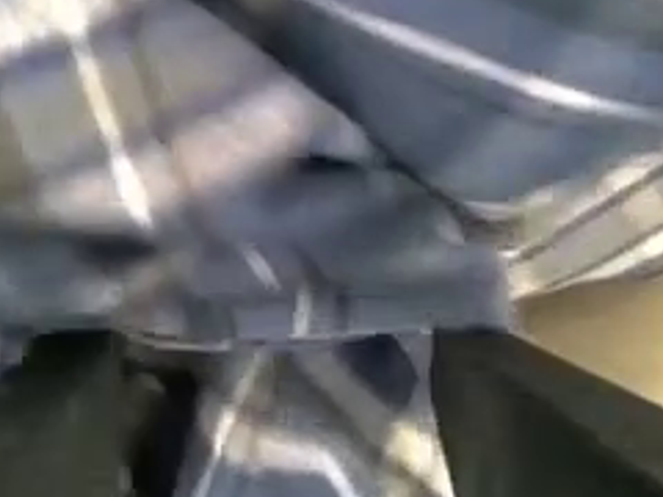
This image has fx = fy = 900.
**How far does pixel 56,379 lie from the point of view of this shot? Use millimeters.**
81 millimeters

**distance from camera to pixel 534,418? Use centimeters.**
8.4 centimeters

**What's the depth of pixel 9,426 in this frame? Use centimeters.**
7.0 centimeters

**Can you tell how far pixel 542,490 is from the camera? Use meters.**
0.083 meters

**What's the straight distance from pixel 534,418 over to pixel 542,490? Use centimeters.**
0.6 centimeters

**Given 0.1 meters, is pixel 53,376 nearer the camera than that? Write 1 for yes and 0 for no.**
1

